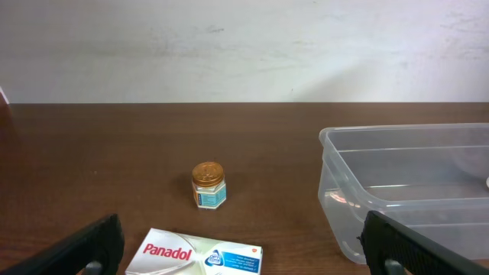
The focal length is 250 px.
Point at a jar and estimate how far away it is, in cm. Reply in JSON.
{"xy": [208, 172], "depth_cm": 31.0}
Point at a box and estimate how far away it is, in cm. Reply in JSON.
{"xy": [173, 253], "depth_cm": 23.8}
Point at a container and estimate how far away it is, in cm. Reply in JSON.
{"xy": [405, 171], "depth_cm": 35.2}
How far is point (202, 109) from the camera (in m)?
0.593
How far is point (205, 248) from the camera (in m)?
0.242
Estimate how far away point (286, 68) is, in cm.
59.3
